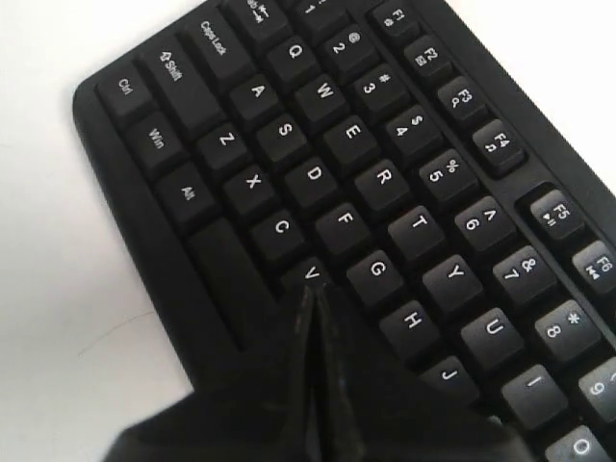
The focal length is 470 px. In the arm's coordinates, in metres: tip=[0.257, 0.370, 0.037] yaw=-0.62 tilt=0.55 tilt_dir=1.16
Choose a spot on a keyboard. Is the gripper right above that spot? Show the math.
Keyboard: pixel (279, 144)
Where the gripper would land: (322, 336)
Offset right in the image ≈ -0.016 m
Offset up in the image ≈ 0.064 m
Image right, in the arm's axes = (cos(yaw), sin(yaw)) = (cos(-0.62), sin(-0.62)) = (0.814, -0.581)
Image up, in the arm's axes = (-sin(yaw), cos(yaw)) = (0.581, 0.814)
Move = offset right × image right + offset up × image up = -0.016 × (0.814, -0.581) + 0.064 × (0.581, 0.814) = (0.024, 0.061) m
New position = tip + move = (0.257, 0.370) + (0.024, 0.061) = (0.281, 0.431) m
Distance to move = √(0.024² + 0.061²) = 0.066 m
Lined up (within 0.02 m)? 0.066 ≥ 0.02, so no
